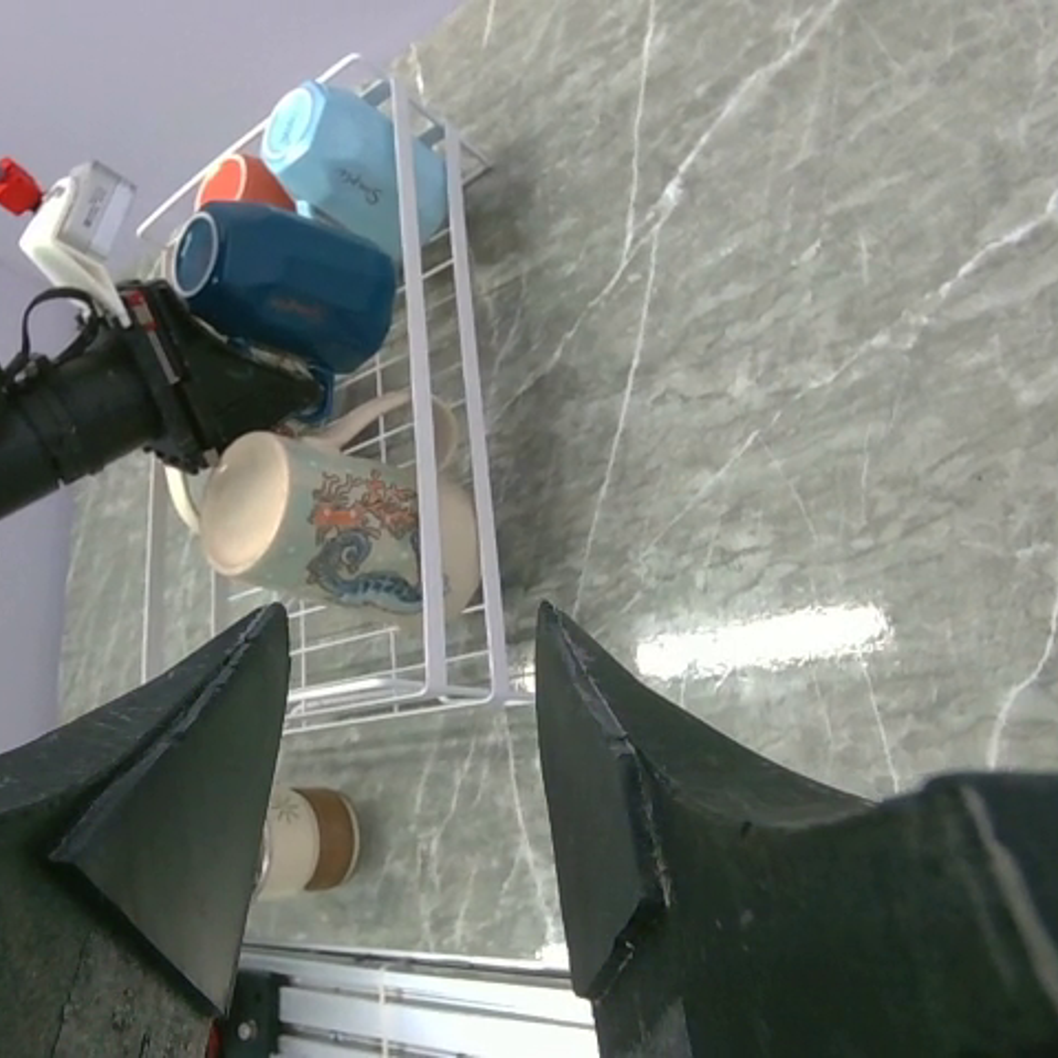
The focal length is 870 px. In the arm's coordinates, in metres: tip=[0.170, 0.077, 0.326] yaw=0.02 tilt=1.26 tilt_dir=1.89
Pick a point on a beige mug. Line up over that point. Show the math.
Beige mug: pixel (305, 519)
Going straight down, the gripper lands at: (919, 712)
Error right in the image ≈ -0.211 m
Error up in the image ≈ 0.089 m
Image right, in the arm's axes = (cos(yaw), sin(yaw)) = (cos(0.02), sin(0.02)) = (1.000, 0.020)
Image up, in the arm's axes = (-sin(yaw), cos(yaw)) = (-0.020, 1.000)
Move = error right · image right + error up · image up = -0.211 · (1.000, 0.020) + 0.089 · (-0.020, 1.000) = (-0.213, 0.085) m
Target = tip + move = (0.170, 0.077) + (-0.213, 0.085) = (-0.043, 0.162) m
Length of the move = √((-0.213)² + 0.085²) = 0.229 m
Lined up to begin with (within 0.02 m)? 0.229 ≥ 0.02, so no
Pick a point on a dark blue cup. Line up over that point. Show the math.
Dark blue cup: pixel (281, 281)
Going straight down, the gripper lands at: (919, 712)
Error right in the image ≈ -0.240 m
Error up in the image ≈ 0.228 m
Image right, in the arm's axes = (cos(yaw), sin(yaw)) = (cos(0.02), sin(0.02)) = (1.000, 0.020)
Image up, in the arm's axes = (-sin(yaw), cos(yaw)) = (-0.020, 1.000)
Move = error right · image right + error up · image up = -0.240 · (1.000, 0.020) + 0.228 · (-0.020, 1.000) = (-0.245, 0.223) m
Target = tip + move = (0.170, 0.077) + (-0.245, 0.223) = (-0.075, 0.300) m
Length of the move = √((-0.245)² + 0.223²) = 0.331 m
Lined up to begin with (within 0.02 m)? 0.331 ≥ 0.02, so no
